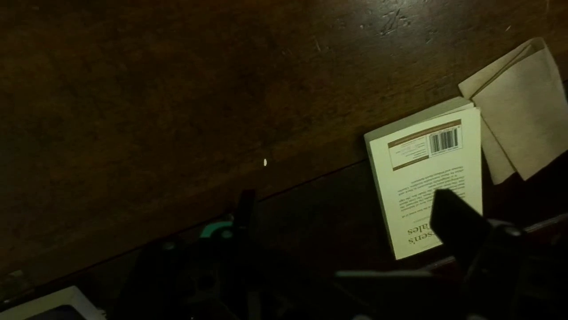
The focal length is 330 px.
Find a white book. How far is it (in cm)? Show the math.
Position in the image: (426, 178)
Endpoints: (376, 191), (481, 165)
Span in pixels = √((481 - 376)² + (191 - 165)²) = 108 px
True span ≈ 13.2 cm
Depth = focal length · true span / span in pixels = 330 · 13.2 / 108 = 40.3 cm
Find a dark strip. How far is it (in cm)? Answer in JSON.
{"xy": [324, 211], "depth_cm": 43.2}
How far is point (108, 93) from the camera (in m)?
0.342
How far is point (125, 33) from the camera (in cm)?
32.5
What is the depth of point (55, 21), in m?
0.313
